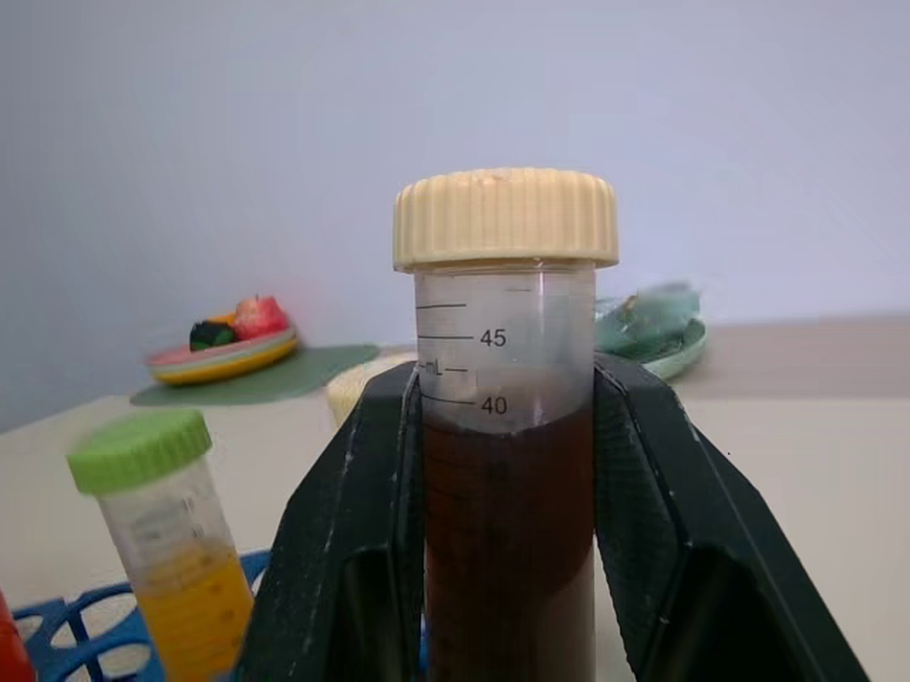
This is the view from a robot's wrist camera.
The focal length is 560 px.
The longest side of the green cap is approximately 3.5 cm.
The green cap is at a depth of 14.2 cm.
